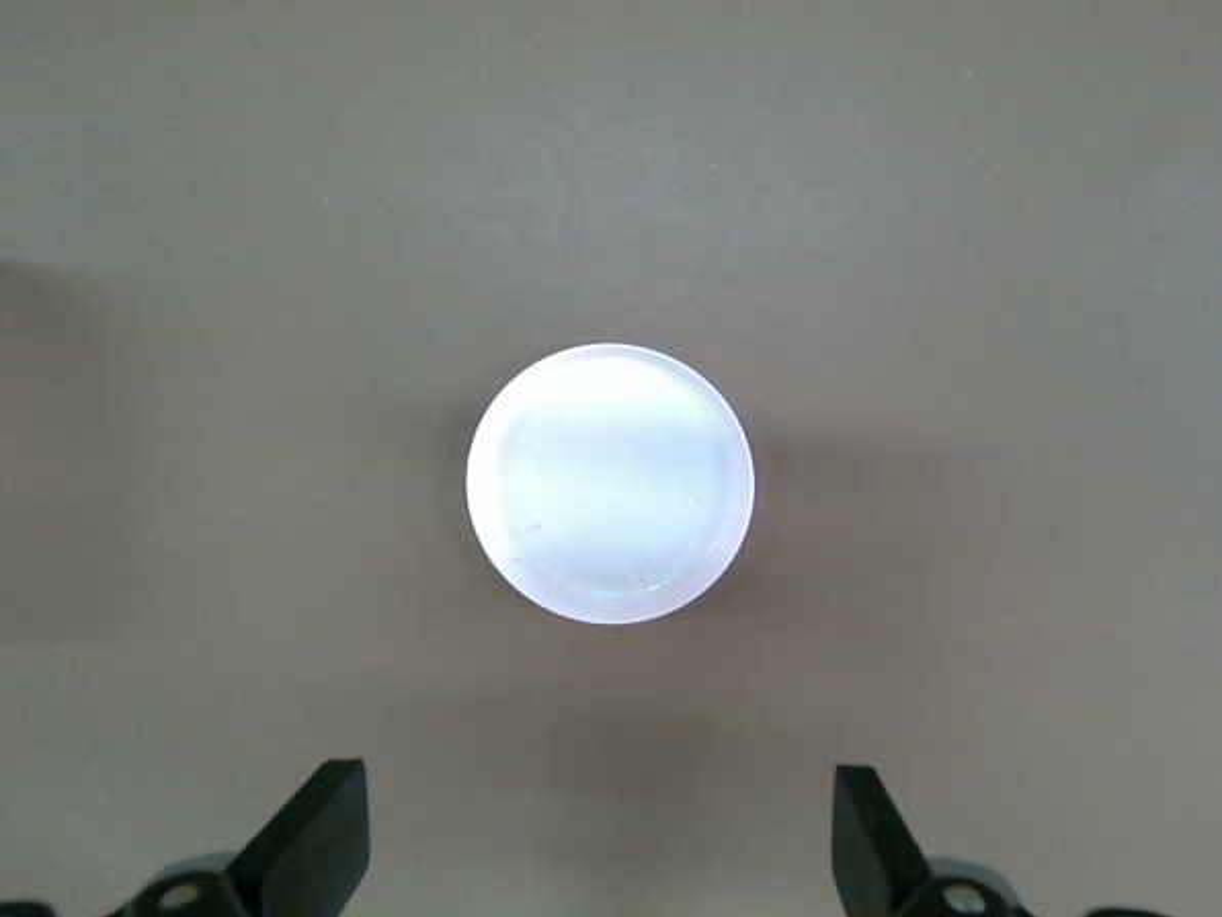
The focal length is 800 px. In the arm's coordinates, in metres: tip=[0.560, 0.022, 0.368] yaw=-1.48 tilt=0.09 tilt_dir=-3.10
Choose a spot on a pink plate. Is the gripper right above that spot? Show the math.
Pink plate: at (612, 483)
Spot straight below the gripper: (641, 471)
Offset right in the picture ≈ -0.019 m
Offset up in the picture ≈ -0.007 m
Picture right, in the arm's axes = (cos(yaw), sin(yaw)) = (cos(-1.48), sin(-1.48)) = (0.091, -0.996)
Picture up, in the arm's axes = (-sin(yaw), cos(yaw)) = (0.996, 0.091)
Move = offset right × picture right + offset up × picture up = -0.019 × (0.091, -0.996) + (-0.007) × (0.996, 0.091) = (-0.009, 0.018) m
Target = tip + move = (0.560, 0.022) + (-0.009, 0.018) = (0.551, 0.040) m
Length of the move = √((-0.009)² + 0.018²) = 0.02012 m
Lined up (within 0.02 m)? 0.02012 ≥ 0.02, so no
